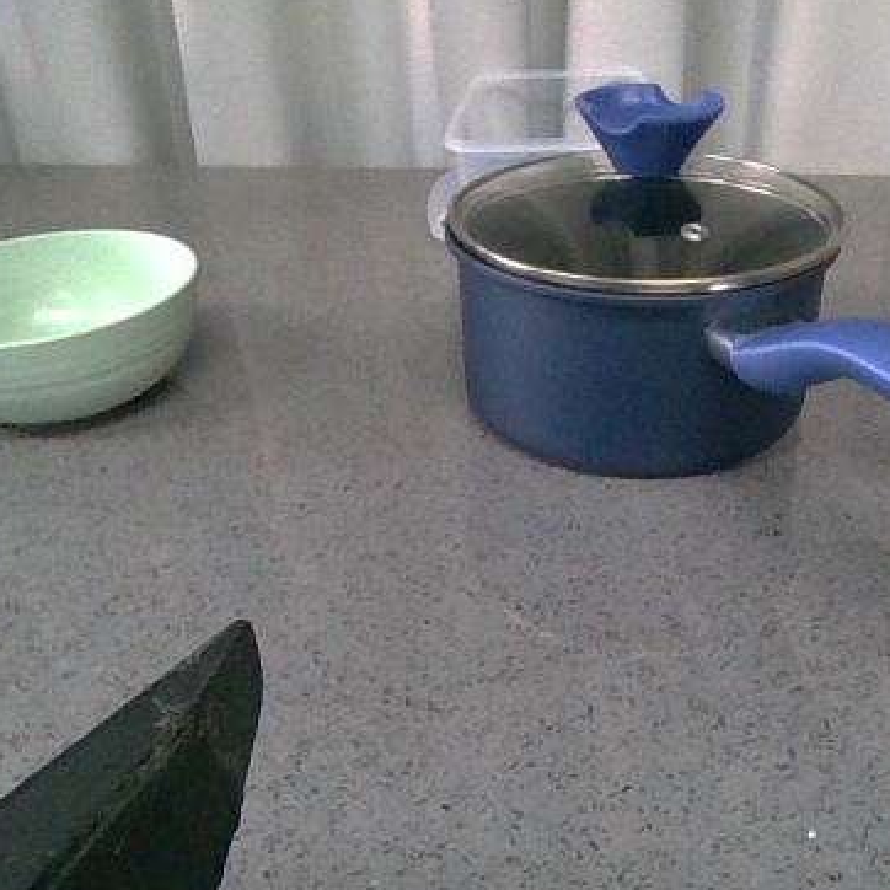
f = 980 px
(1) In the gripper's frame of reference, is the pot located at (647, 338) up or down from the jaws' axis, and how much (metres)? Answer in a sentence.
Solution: The up/down move of the end effector in its own frame that lines it up with the pot located at (647, 338) is 0.082 m down.
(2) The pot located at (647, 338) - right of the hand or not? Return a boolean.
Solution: True
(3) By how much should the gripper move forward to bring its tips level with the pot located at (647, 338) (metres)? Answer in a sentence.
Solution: In the gripper's forward direction, the gap from the tips to the pot located at (647, 338) measures 0.254 m.
